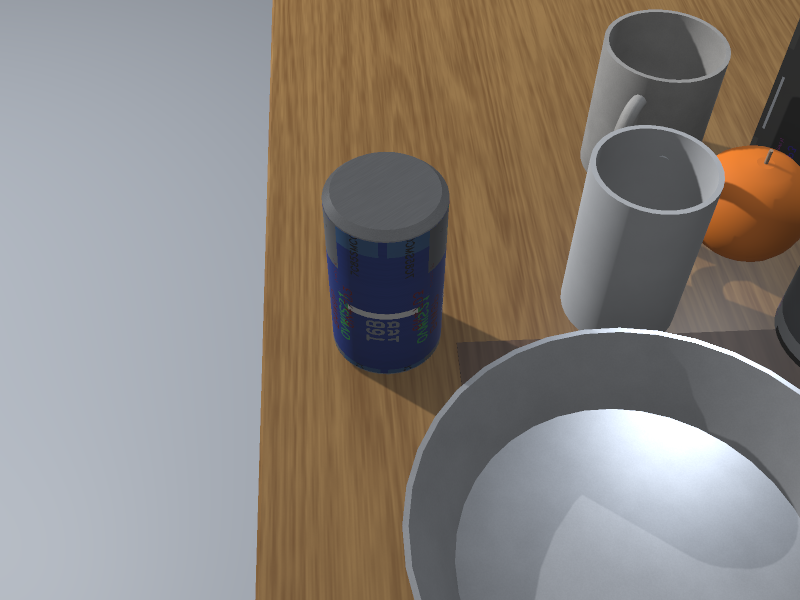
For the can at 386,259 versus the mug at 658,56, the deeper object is the mug.
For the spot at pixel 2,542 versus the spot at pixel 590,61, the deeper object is the spot at pixel 2,542.
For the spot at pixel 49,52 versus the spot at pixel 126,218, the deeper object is the spot at pixel 49,52.
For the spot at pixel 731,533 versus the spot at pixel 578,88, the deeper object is the spot at pixel 578,88.
